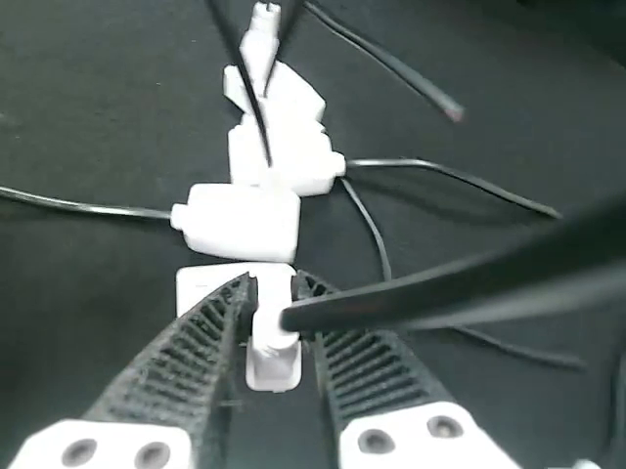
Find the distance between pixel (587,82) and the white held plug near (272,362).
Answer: 29.4cm.
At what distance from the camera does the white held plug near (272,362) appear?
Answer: 11.8cm.
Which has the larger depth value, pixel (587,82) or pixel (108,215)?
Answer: Pixel (587,82).
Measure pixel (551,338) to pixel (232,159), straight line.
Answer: 17.4cm.
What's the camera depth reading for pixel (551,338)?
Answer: 21.0cm.
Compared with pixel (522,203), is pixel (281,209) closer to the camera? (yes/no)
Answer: Yes.
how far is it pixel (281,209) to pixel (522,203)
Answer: 13.7cm.
